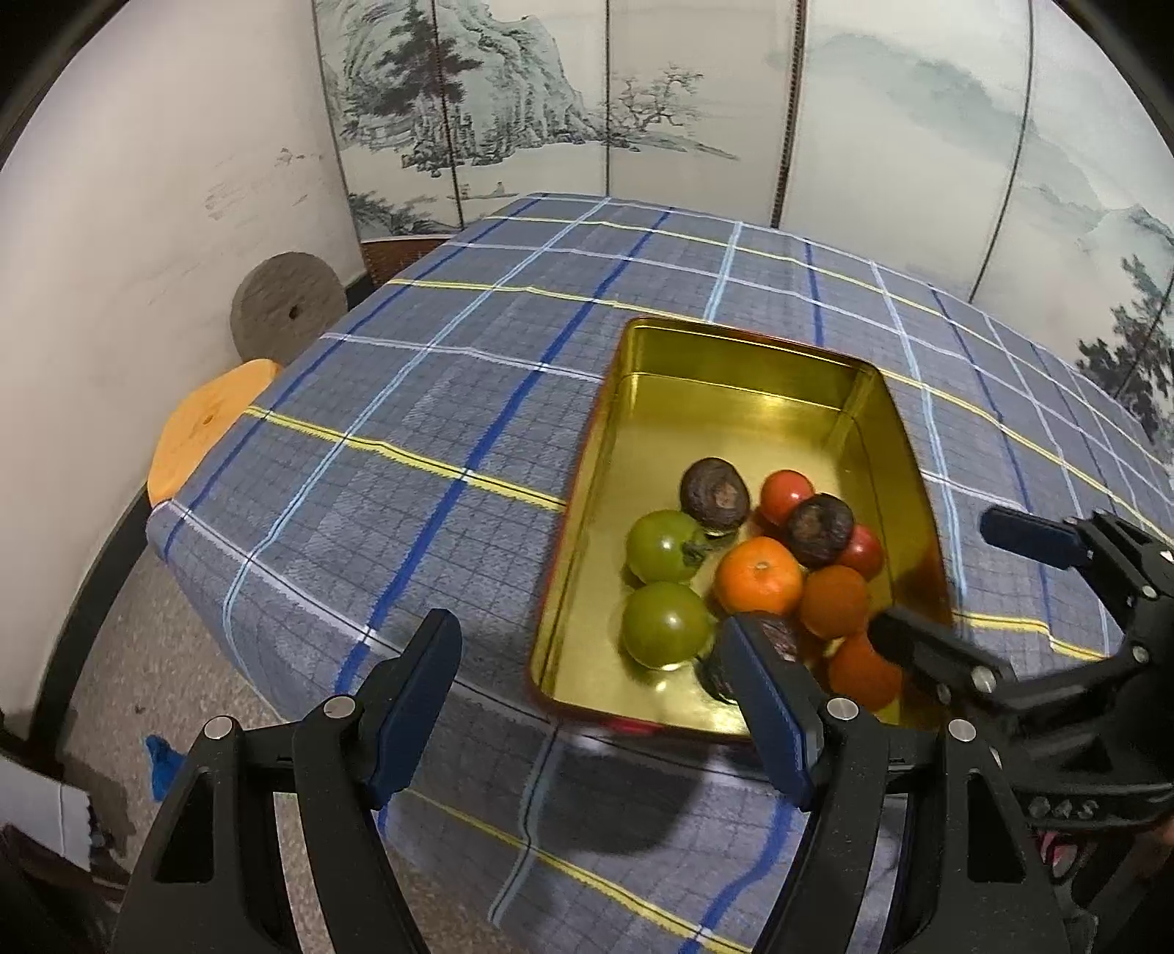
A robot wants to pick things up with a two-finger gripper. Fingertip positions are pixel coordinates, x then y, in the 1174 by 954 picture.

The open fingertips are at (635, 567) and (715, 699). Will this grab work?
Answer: Yes

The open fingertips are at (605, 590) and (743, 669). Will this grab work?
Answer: No

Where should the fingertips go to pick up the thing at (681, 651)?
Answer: [[636, 574], [701, 698]]

